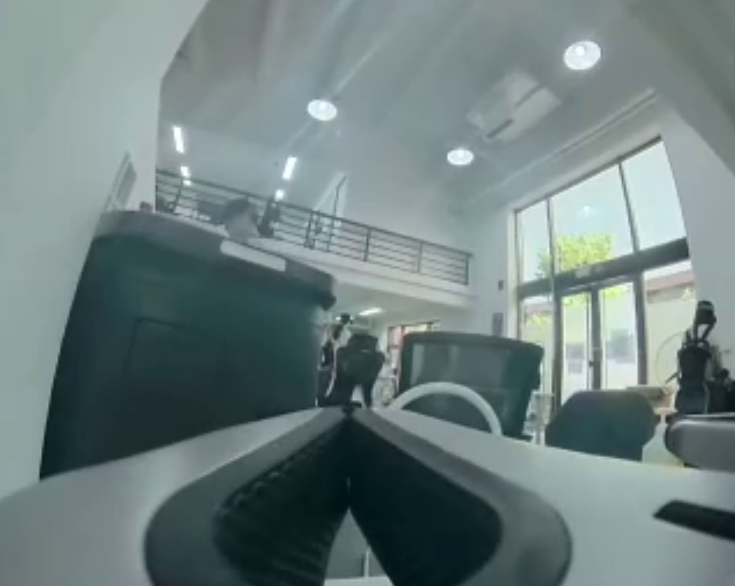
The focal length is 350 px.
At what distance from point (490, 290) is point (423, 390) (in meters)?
7.159

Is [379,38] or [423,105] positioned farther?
[423,105]

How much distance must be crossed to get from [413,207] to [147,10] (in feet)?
25.477

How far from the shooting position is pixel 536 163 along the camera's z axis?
6.300 meters

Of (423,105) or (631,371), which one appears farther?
(423,105)

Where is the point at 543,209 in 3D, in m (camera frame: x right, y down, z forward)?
(3.587, -1.609, 6.523)

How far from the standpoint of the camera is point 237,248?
578mm

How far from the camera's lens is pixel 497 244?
729.3 centimetres

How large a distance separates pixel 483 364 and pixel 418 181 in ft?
23.813

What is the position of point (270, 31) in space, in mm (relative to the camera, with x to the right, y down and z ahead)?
(-1662, -4401, 4773)

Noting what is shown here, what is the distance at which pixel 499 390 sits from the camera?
46.16 inches

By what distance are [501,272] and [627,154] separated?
10.765ft

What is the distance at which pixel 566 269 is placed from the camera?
228.97 inches

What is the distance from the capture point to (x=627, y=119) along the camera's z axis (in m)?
4.702

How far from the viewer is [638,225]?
182.66 inches

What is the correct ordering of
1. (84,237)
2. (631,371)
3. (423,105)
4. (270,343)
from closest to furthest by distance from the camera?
(84,237), (270,343), (631,371), (423,105)

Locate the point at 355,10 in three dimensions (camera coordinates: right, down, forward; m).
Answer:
(-0.160, -4.375, 4.357)

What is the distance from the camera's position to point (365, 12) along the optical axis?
4370 mm

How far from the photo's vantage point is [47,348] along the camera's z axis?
0.378 meters

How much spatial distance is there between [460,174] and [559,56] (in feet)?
10.951

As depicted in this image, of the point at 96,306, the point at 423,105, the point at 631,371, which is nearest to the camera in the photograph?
the point at 96,306

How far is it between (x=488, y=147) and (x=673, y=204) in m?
3.529

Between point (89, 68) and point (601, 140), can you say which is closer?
point (89, 68)
